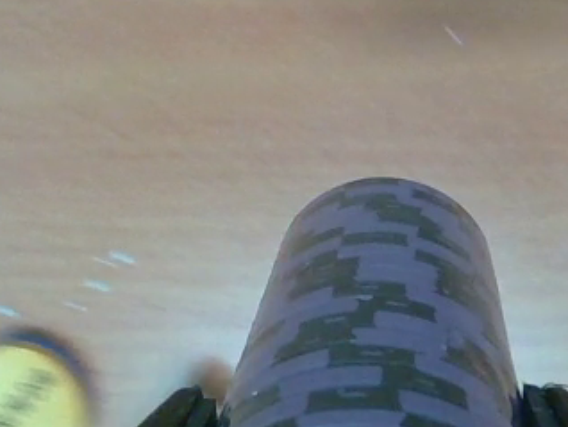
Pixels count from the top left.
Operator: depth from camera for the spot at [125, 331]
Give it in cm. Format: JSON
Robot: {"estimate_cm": 26.0}
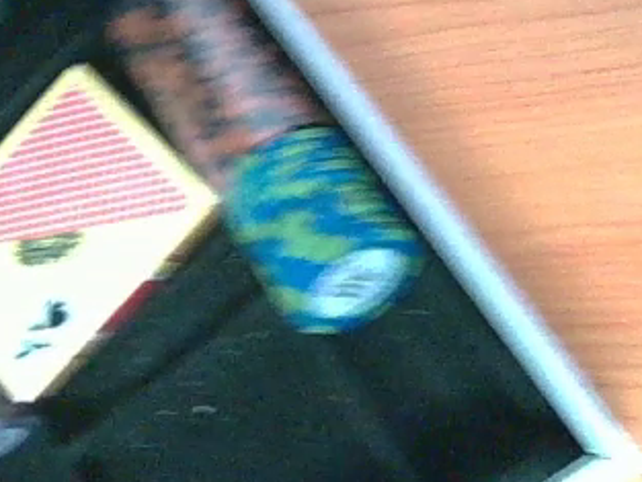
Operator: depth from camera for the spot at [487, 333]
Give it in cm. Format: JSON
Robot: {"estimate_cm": 21.8}
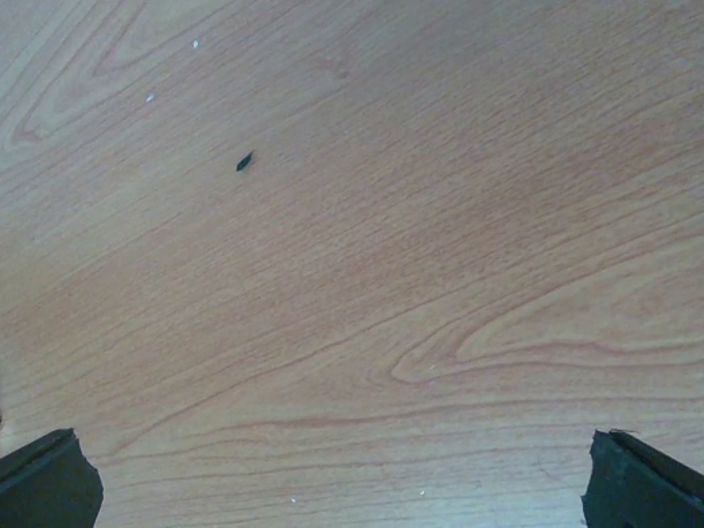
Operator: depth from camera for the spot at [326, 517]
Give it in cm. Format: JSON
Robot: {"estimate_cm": 21.6}
